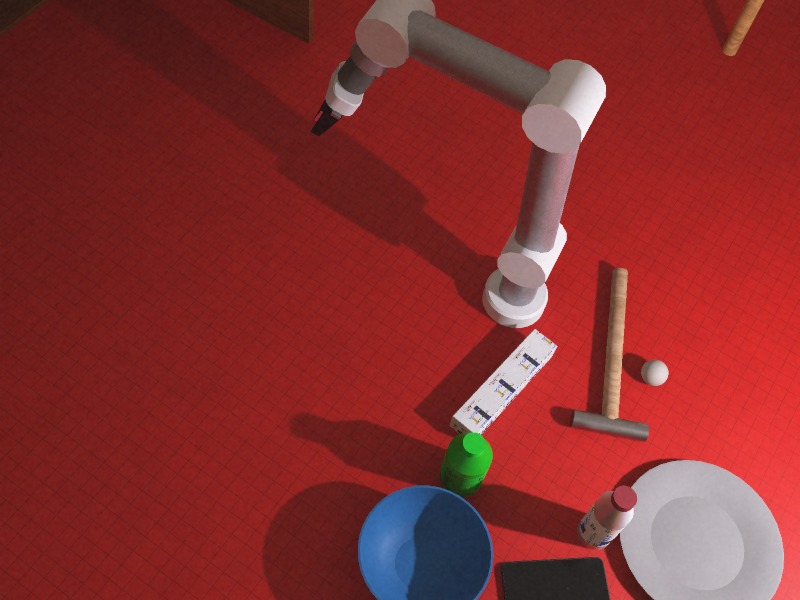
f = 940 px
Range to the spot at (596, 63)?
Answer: Approximately 177 cm.
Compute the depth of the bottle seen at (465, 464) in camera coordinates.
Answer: Maybe 124 cm.
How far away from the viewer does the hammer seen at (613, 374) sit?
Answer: The camera is 141 cm from the hammer seen at (613, 374).
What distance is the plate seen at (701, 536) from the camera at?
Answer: 131 cm, roughly.
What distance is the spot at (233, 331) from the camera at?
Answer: It's 142 cm away.
